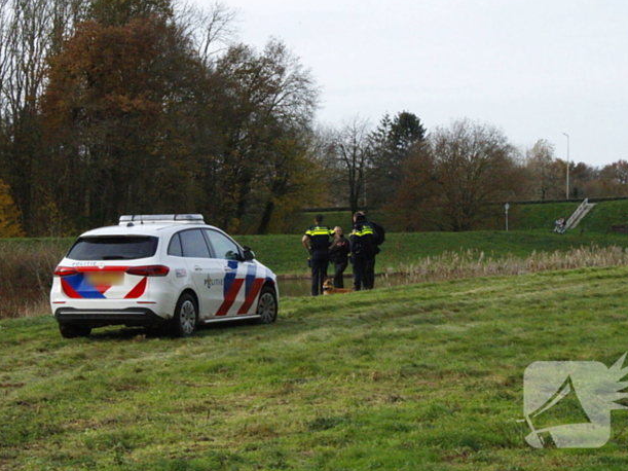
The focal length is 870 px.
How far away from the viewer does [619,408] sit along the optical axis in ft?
21.3

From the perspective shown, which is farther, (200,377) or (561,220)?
(561,220)

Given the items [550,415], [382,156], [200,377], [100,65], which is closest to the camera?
[550,415]

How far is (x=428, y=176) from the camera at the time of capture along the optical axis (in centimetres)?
6343

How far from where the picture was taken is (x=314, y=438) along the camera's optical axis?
5.88m

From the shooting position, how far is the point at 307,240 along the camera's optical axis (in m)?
20.1

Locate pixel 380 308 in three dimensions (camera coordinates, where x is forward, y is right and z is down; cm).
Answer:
(1484, 115, 124)

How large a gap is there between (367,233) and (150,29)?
27.7 m

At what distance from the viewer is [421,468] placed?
5.07m

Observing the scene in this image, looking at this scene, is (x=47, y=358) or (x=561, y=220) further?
(x=561, y=220)

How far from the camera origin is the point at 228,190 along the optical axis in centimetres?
5457

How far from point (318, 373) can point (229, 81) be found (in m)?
46.3

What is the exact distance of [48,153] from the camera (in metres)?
44.9

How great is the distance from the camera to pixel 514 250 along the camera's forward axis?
48.5 meters

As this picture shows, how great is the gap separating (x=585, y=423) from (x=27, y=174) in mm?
43938

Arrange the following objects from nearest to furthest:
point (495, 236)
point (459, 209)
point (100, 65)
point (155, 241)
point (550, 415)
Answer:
point (550, 415) < point (155, 241) < point (100, 65) < point (495, 236) < point (459, 209)

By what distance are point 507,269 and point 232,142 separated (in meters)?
31.9

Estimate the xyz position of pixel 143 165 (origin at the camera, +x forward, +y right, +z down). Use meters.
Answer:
(44.68, -8.78, -3.62)

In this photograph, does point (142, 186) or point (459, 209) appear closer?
point (142, 186)

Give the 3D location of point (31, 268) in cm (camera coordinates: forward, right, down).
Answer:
(2386, -776, 92)

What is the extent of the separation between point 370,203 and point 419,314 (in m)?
61.1

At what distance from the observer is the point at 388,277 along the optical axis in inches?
1079

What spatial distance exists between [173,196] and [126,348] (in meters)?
36.4
